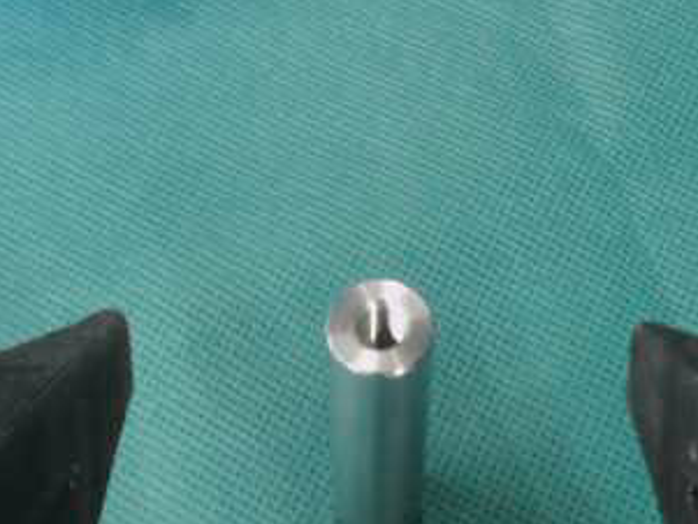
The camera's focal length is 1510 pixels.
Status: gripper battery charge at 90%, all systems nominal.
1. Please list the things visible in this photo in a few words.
Metal cylinder, green textured surface, two dark gripper fingers.
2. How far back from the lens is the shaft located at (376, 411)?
16.2 centimeters
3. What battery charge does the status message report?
The status message reports a gripper battery charge of 90%.
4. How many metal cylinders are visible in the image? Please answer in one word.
One
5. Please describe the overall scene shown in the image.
A shiny metal cylinder with a hole in its end appears near the lower centre of the view, against a green surface with a fine woven texture. Dark gripper fingers are partly visible at the left and right edges.
